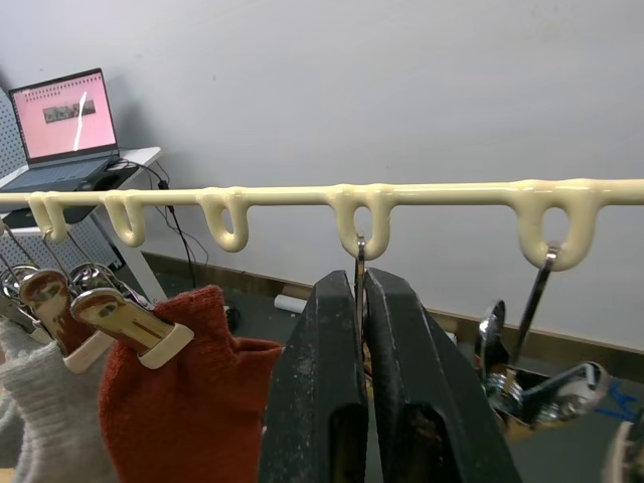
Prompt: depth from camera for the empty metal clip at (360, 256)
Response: ~10.9 centimetres

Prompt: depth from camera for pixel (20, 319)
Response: ~15.1 centimetres

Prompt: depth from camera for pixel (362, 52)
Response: ~76.2 centimetres

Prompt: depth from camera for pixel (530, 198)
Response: ~9.2 centimetres

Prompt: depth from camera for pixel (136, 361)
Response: ~13.3 centimetres

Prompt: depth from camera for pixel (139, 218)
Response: ~13.5 centimetres

